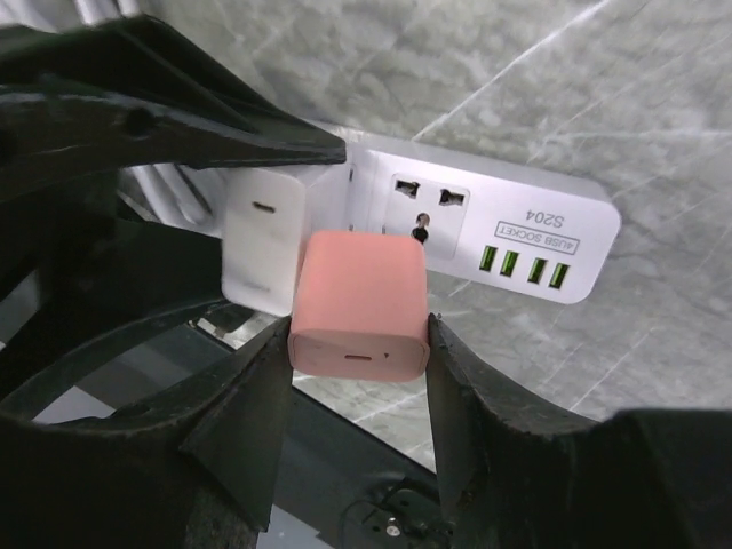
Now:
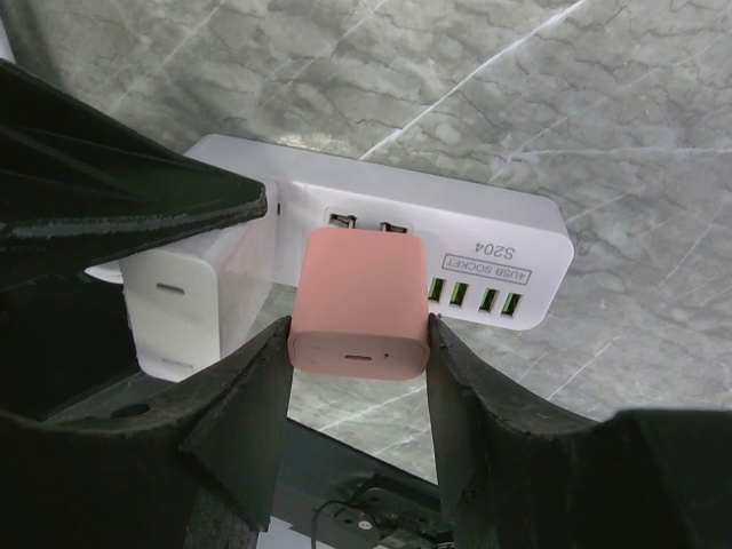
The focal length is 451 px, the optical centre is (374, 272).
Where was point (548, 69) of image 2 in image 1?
[580, 58]
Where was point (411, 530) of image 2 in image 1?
[439, 541]
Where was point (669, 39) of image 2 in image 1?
[690, 29]
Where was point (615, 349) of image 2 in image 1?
[653, 341]
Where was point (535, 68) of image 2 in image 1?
[568, 57]
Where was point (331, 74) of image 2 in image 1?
[390, 65]
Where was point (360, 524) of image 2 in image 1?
[388, 530]
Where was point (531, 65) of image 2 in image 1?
[564, 55]
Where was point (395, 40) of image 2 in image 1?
[446, 35]
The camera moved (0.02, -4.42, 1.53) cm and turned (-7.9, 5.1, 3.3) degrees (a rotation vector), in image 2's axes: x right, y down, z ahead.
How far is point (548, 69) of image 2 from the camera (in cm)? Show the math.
In image 1: (580, 58)
Lens distortion: small
Without the rotation = (580, 58) rotated by (7.9, -5.1, -3.3) degrees = (533, -26)
Parallax in y = -26 - 69 = -95 px
Pixels from centre = -26 - 272 = -298 px
Depth = (focal length * move down - pixels from centre * move ahead) / parallax = (451 * (-4.42) - (-298) * 1.53) / (-95) = (-1993.42 - (-455.94)) / (-95) = -1537.48 / (-95) = 16.2 cm
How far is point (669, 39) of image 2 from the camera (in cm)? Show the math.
In image 1: (690, 29)
Lens distortion: small
Without the rotation = (690, 29) rotated by (7.9, -5.1, -3.3) degrees = (642, -59)
Parallax in y = -59 - 39 = -98 px
Pixels from centre = -59 - 272 = -331 px
Depth = (focal length * move down - pixels from centre * move ahead) / parallax = (451 * (-4.42) - (-331) * 1.53) / (-98) = (-1993.42 - (-506.43)) / (-98) = -1486.99 / (-98) = 15.2 cm
